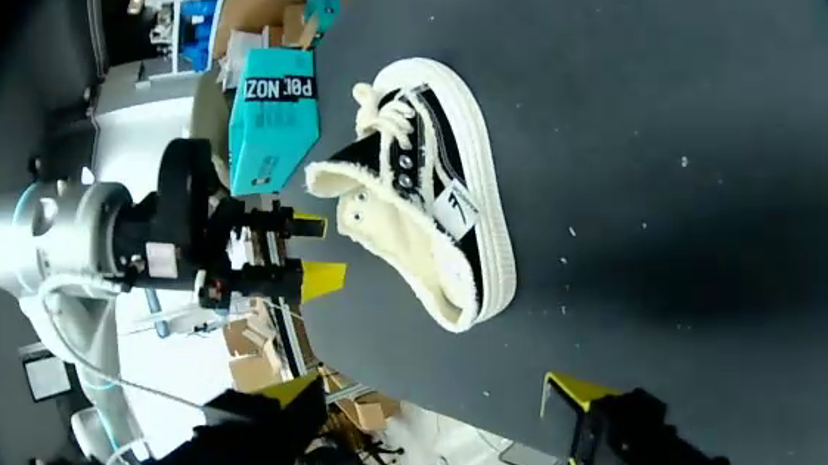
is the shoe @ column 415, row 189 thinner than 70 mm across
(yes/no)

No

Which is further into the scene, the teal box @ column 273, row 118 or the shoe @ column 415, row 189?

The teal box

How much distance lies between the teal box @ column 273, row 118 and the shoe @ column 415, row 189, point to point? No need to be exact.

42 cm

